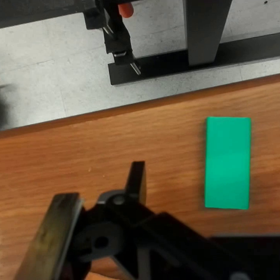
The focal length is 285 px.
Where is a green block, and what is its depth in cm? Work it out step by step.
Position in the image: (228, 163)
Opposite edges: (226, 209), (228, 117)
Apparent size = sqrt((228 - 226)^2 + (209 - 117)^2) = 92 px
Actual size: about 6.5 cm
Distance from the camera = focal length * actual size / apparent size = 285 * 6.5 / 92 = 20.1 cm
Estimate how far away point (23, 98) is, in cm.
99.7
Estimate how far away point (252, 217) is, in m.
0.21
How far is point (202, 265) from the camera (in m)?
0.07
